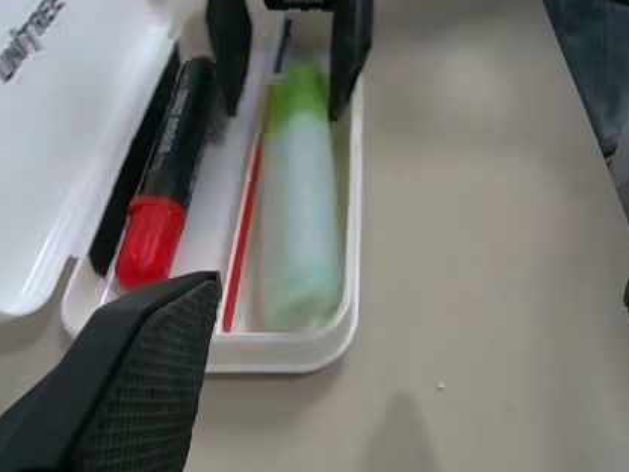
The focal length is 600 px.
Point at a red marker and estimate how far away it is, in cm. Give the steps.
Position in the image: (165, 155)
Edge pixels: (148, 170), (194, 182)
Size in pixels = √((194 − 148)² + (182 − 170)²) = 48 px
Real size ≈ 1.6 cm
Distance = focal length × real size / size in pixels = 600 × 1.6 / 48 = 20.0 cm
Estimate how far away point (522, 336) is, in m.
0.181
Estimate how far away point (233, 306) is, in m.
0.192
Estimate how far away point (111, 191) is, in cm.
20.6
